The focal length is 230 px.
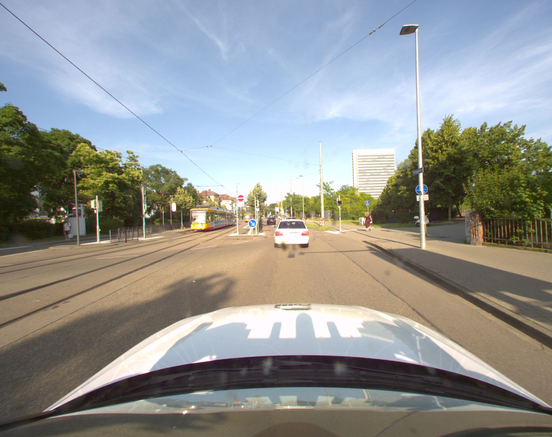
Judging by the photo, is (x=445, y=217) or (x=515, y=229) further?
(x=445, y=217)

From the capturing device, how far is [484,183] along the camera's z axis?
26.0ft

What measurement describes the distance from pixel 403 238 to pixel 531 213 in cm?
540

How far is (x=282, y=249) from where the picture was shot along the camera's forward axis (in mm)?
10722

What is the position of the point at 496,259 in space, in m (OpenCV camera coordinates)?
(6.02, 1.11, 5.76)

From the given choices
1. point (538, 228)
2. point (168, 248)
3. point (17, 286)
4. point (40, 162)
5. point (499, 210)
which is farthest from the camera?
point (40, 162)

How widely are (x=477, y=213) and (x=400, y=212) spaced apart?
2229 centimetres

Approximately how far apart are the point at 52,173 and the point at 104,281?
19.5 m

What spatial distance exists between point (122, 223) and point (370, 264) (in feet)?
118

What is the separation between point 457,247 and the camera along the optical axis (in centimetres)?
795

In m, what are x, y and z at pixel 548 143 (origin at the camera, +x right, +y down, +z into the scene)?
(35.34, -9.53, 26.91)

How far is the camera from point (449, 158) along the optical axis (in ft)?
77.5

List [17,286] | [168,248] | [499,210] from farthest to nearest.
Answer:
[168,248]
[499,210]
[17,286]

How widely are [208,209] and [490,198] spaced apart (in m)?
27.1

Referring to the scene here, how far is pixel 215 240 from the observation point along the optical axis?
16.2m

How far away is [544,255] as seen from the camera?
570 centimetres

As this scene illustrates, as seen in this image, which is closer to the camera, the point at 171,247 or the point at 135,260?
the point at 135,260

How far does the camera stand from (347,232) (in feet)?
62.8

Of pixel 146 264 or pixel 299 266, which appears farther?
pixel 146 264

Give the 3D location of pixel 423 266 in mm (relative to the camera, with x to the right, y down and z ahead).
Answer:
(3941, 1252, 5760)

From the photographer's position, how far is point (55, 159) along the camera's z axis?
66.0ft

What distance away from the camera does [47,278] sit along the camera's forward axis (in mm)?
6557

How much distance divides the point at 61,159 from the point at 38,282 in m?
19.9
